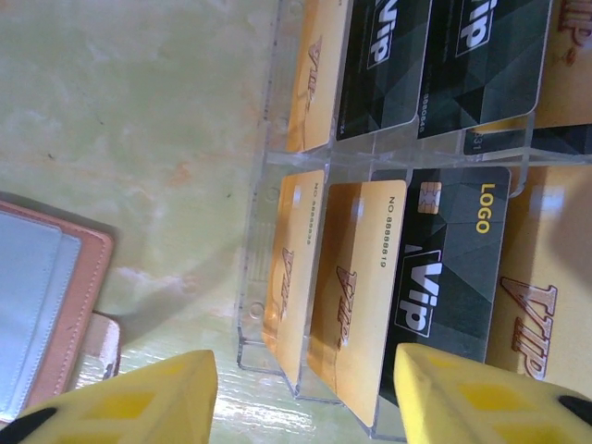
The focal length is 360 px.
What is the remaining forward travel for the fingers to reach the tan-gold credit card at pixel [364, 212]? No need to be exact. 59mm
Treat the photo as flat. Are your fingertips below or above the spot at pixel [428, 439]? Above
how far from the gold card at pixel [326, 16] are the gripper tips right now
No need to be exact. 144mm
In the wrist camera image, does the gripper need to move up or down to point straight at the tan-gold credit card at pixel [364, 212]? Up
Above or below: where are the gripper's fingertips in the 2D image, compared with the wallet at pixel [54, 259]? Below
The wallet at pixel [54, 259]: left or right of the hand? Left
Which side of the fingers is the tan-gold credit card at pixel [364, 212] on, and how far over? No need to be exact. Right 24mm
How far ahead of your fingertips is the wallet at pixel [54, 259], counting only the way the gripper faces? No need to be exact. 88mm
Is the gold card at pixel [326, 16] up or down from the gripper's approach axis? Up
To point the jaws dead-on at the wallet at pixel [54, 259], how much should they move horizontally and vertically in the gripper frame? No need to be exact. Left 126mm, down 21mm
